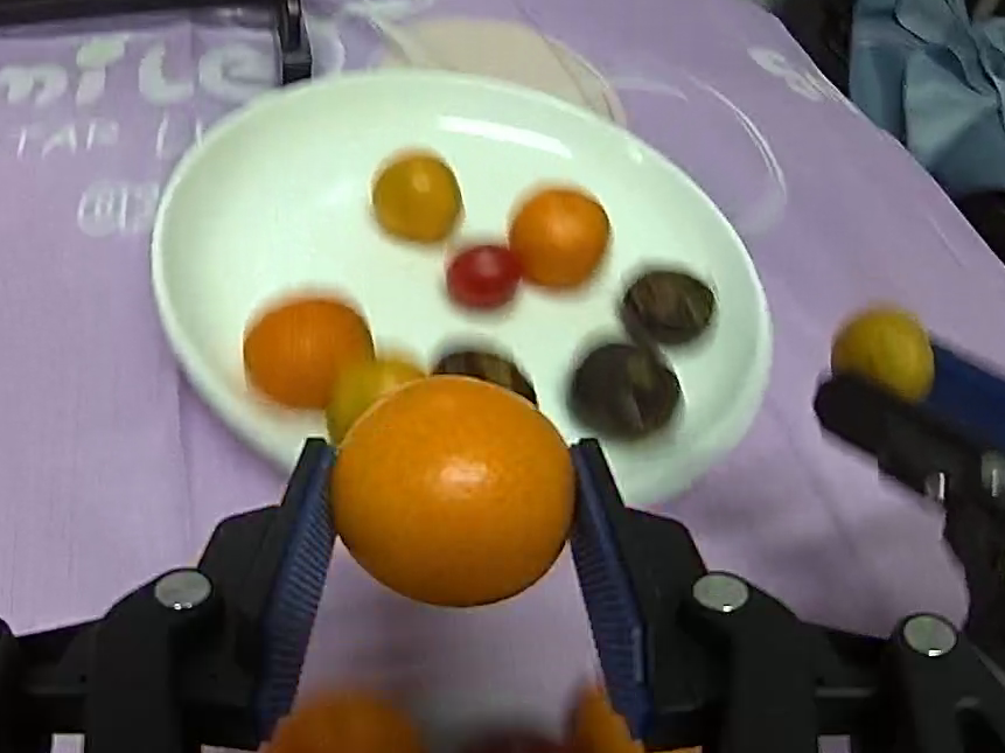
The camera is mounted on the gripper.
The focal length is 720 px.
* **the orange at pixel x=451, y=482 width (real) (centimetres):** 3.6
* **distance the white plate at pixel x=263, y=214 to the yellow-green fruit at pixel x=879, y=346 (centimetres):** 24.8
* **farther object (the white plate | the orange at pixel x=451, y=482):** white plate
